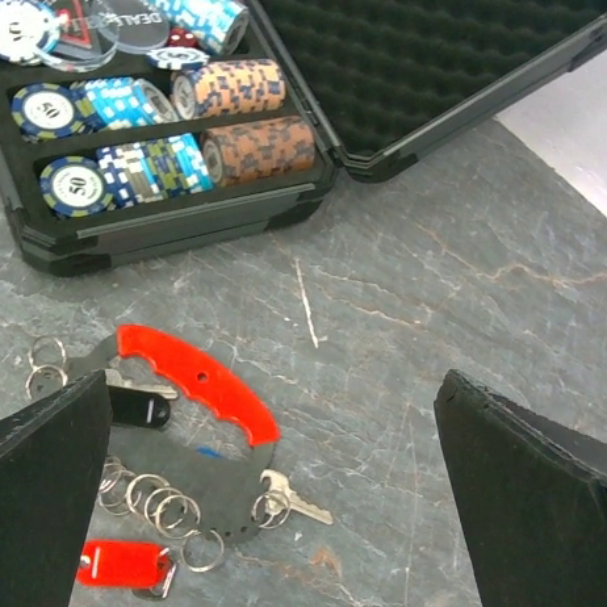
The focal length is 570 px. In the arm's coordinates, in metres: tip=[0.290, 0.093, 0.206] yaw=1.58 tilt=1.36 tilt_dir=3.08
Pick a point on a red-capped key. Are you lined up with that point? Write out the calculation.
Red-capped key: pixel (120, 564)
Going straight down, the gripper lands at: (162, 494)
Error right in the picture ≈ -0.018 m
Error up in the picture ≈ -0.036 m
Picture right, in the arm's axes = (cos(yaw), sin(yaw)) = (cos(1.58), sin(1.58)) = (-0.009, 1.000)
Picture up, in the arm's axes = (-sin(yaw), cos(yaw)) = (-1.000, -0.009)
Move = error right × picture right + error up × picture up = -0.018 × (-0.009, 1.000) + (-0.036) × (-1.000, -0.009) = (0.036, -0.018) m
Target = tip + move = (0.290, 0.093) + (0.036, -0.018) = (0.326, 0.075) m
Length of the move = √(0.036² + (-0.018)²) = 0.040 m
Lined up (within 0.02 m)? 0.040 ≥ 0.02, so no
